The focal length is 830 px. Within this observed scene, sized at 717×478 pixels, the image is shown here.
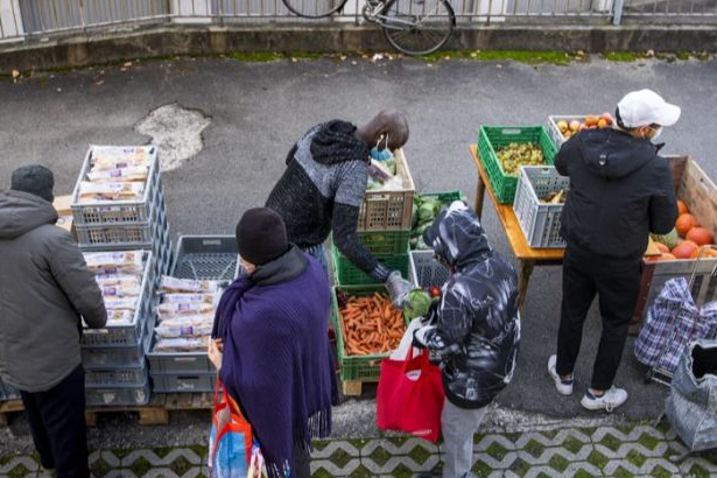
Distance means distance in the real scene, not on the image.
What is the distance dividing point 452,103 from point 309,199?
4.67 m

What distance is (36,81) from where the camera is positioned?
9466 mm

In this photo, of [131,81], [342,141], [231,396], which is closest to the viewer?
[231,396]

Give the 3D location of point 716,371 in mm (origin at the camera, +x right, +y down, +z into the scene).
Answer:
(2321, 858, 5329)

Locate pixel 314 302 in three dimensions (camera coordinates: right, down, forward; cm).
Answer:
(-21, 30, 397)

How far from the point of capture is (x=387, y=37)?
33.2 feet

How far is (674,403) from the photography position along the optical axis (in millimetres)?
5354

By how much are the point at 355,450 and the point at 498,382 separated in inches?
52.1

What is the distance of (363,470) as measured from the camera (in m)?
5.29

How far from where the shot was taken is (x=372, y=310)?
5918mm

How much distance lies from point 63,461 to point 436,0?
7141 mm

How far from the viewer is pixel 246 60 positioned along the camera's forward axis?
997cm

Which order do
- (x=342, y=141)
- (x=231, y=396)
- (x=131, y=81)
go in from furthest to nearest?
(x=131, y=81)
(x=342, y=141)
(x=231, y=396)

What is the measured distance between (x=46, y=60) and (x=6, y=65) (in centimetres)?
43

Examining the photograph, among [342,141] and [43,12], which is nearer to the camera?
[342,141]

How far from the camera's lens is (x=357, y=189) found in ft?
16.3

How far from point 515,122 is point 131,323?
210 inches

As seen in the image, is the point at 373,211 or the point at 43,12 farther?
the point at 43,12

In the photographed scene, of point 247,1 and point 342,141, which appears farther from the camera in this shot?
point 247,1

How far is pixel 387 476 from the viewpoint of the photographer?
525 cm

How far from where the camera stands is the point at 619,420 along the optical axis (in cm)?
568

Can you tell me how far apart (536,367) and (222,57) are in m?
5.79

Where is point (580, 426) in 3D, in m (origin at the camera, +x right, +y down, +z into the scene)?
(1.51, 1.28, 5.64)
